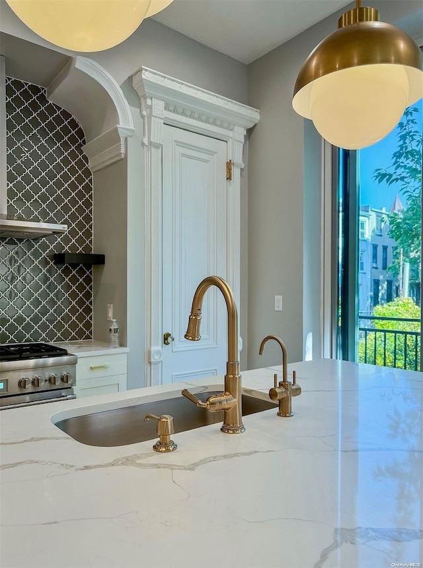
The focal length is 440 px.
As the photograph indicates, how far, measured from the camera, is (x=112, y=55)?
264 centimetres

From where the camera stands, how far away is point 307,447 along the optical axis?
3.19 feet

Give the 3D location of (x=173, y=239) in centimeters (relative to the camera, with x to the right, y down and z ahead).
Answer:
(-25, -29, 290)

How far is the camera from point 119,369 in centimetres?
259

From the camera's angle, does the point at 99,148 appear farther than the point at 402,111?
Yes

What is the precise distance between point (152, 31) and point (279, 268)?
1753 millimetres

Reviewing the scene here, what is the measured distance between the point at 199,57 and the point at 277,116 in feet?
2.22

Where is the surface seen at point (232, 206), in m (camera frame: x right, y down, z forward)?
(0.16, -0.57, 3.24)

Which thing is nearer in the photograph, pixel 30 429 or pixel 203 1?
pixel 30 429

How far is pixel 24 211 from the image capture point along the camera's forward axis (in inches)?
110

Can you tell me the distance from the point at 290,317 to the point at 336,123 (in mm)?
1888

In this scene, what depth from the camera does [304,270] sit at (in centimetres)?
295

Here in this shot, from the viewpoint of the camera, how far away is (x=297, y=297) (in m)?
2.97

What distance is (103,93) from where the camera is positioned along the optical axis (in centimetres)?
262

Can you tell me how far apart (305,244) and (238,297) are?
656mm

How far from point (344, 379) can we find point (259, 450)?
2.60 feet

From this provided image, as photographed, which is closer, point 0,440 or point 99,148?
point 0,440

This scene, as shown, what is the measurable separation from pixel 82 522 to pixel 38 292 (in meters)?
2.38

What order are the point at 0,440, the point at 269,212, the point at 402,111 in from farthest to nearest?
the point at 269,212 > the point at 402,111 > the point at 0,440

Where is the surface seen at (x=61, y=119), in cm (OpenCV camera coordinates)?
(-100, -110, 295)

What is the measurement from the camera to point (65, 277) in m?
2.96

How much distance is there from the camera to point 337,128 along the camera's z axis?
129 cm

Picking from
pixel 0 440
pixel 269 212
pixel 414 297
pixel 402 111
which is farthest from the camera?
pixel 269 212
